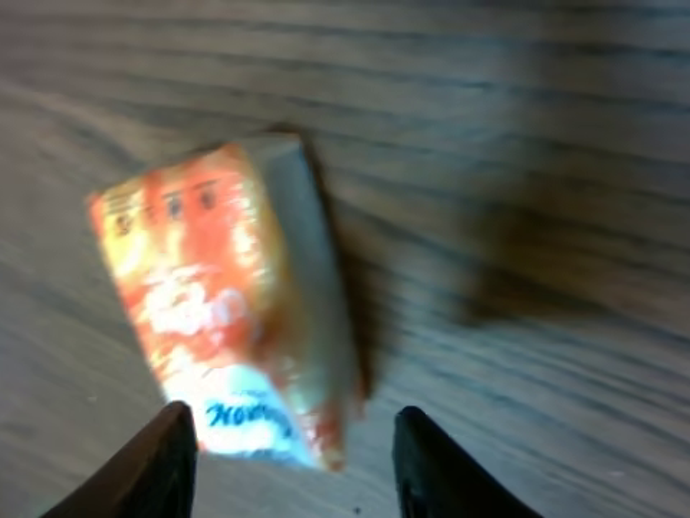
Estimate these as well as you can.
distance from camera to the spot at pixel <337, 108>? Give it in centimetres. A rough figure will do. Use a full sentence.
The distance between the camera and the spot at pixel <337, 108> comes out to 10 cm.
Tell me the distance from the camera to the spot at pixel <321, 379>. Give it in centimetres. A rough figure will do. Use a full sentence.
Looking through the camera, the spot at pixel <321, 379> is about 10 cm away.
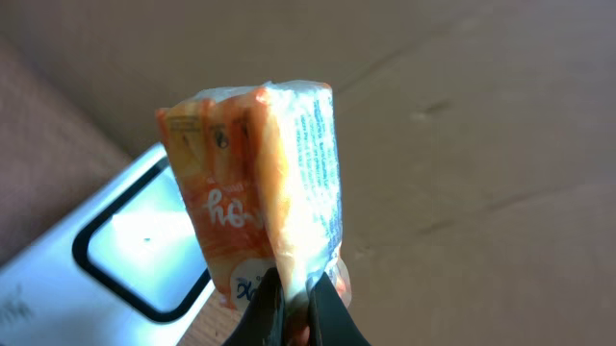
distance from camera to the spot at pixel <458, 48>? Give it in centimetres. A rough figure will do. Use a full sentence.
The distance between the camera and the spot at pixel <458, 48> comes out to 18 cm.
Tell me the distance from the camera to the spot at pixel <547, 180>. Give it in centimetres. A rough figure will do. Use a full sentence.
Looking through the camera, the spot at pixel <547, 180> is about 22 cm away.
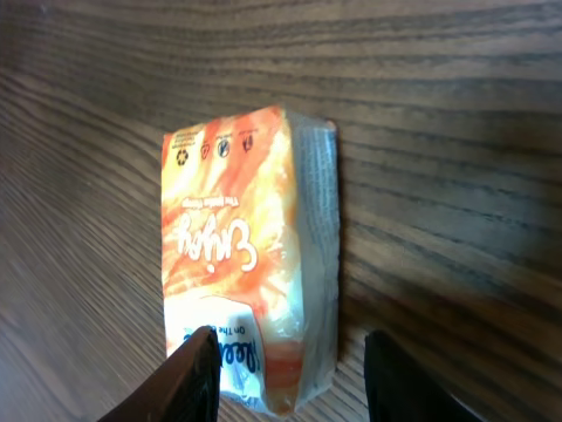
distance from camera to the spot at pixel <452, 83>? Give it in centimetres. A rough figure will do. Use a full sentence.
The distance between the camera and the spot at pixel <452, 83> comes out to 9 cm.
Tell me the distance from the camera to the spot at pixel <429, 161>. Give it in centimetres. A rough figure will do. Use a full sentence.
Looking through the camera, the spot at pixel <429, 161> is about 9 cm away.
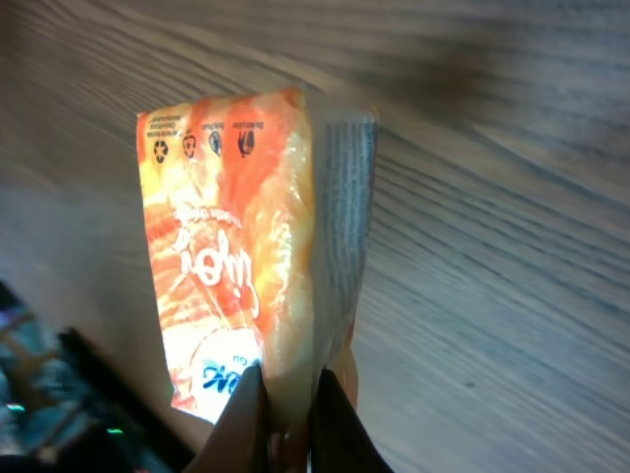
distance from camera to the spot at pixel <59, 334>? Give it in centimetres. A rough figure will do. Use a full sentence.
The distance between the camera and the spot at pixel <59, 334> comes out to 51 cm.
Tell me the distance from the camera to the spot at pixel <391, 176>. Give it in centimetres. A rough figure will do. Use a full sentence.
Looking through the camera, the spot at pixel <391, 176> is about 17 cm away.
